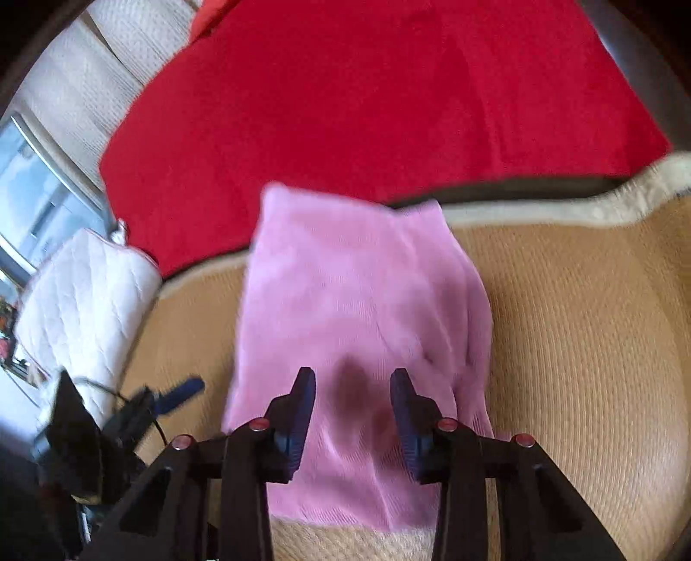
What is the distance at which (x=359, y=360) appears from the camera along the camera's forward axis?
0.622ft

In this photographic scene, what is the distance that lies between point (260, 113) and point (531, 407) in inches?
18.68

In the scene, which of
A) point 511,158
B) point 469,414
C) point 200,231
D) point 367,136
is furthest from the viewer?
point 200,231

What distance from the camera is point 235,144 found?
1.128 ft

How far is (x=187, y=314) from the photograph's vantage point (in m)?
0.385

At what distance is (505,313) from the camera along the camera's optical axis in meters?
0.203

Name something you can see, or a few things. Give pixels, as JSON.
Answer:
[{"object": "white quilted cushion", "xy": [82, 294]}, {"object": "garment", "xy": [359, 294]}]

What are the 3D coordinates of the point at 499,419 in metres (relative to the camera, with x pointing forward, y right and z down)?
(0.161, 0.110, 0.086)

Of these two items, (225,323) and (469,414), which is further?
(225,323)

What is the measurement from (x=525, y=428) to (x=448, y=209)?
0.848 ft

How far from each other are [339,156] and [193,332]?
0.323 m

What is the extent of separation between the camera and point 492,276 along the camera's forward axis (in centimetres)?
22.6

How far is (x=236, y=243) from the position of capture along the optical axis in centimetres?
42.8

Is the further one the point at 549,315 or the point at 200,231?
the point at 200,231

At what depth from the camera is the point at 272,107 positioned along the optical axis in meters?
0.297

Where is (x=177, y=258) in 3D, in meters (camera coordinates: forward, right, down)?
(0.502, -0.385, -0.100)

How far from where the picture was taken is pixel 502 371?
179 millimetres

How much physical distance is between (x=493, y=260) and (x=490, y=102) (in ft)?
0.611
